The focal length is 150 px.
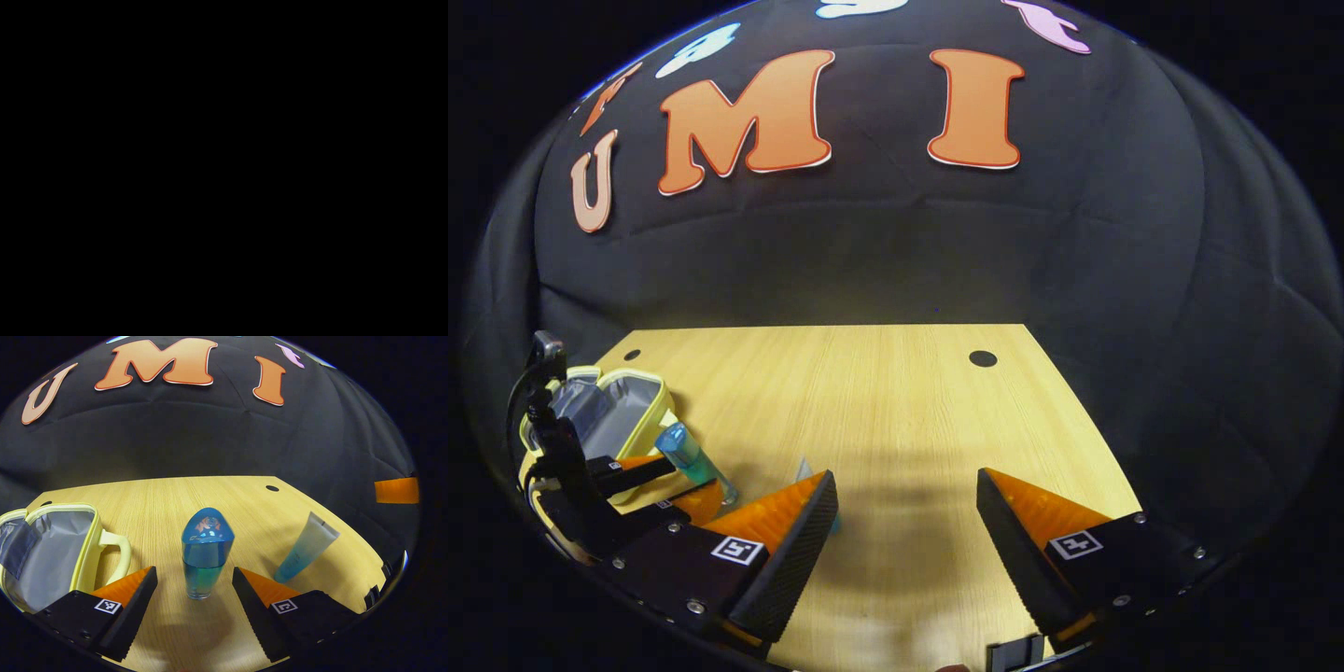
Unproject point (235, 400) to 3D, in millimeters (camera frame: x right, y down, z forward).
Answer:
(67, -415, 417)

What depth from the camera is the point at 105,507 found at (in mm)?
303

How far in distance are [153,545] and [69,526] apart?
0.671 feet

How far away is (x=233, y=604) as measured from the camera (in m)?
0.165

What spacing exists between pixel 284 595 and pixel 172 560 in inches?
7.47

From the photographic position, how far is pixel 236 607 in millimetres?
162

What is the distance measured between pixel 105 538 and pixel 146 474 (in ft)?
1.157

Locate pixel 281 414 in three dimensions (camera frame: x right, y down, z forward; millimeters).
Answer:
(277, -440, 516)

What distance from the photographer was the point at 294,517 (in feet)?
1.319

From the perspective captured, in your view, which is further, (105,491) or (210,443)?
(210,443)

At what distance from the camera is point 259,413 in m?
0.481

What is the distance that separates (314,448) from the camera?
0.729 metres

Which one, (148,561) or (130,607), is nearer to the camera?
(130,607)

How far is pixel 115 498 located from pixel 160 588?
1.060 feet

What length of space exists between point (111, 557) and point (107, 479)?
1.253 feet

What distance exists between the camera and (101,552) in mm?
171

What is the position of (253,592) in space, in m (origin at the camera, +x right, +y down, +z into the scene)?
(0.027, 0.076, 0.096)

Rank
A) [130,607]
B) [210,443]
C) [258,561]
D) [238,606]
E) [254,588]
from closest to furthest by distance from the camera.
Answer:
1. [130,607]
2. [254,588]
3. [238,606]
4. [258,561]
5. [210,443]

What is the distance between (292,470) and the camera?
0.740 m

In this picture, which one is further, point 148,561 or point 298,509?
point 298,509

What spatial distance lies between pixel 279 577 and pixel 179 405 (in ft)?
1.829

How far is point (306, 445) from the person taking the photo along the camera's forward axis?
686 mm

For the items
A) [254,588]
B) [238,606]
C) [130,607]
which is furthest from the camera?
[238,606]
